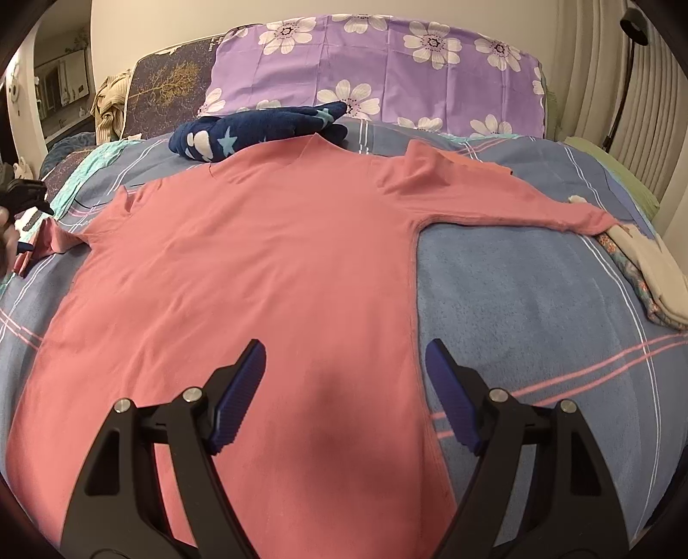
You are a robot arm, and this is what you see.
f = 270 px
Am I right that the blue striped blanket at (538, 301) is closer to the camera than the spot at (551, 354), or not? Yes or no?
No.
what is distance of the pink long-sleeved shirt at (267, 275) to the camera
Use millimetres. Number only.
210
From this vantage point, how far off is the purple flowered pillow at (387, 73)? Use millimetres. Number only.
772
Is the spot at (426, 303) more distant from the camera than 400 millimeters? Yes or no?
No.
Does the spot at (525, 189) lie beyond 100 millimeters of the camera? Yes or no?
Yes.
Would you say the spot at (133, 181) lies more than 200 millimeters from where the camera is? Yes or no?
Yes.
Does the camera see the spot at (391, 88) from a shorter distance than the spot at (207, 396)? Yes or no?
No.
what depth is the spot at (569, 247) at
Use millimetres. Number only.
234
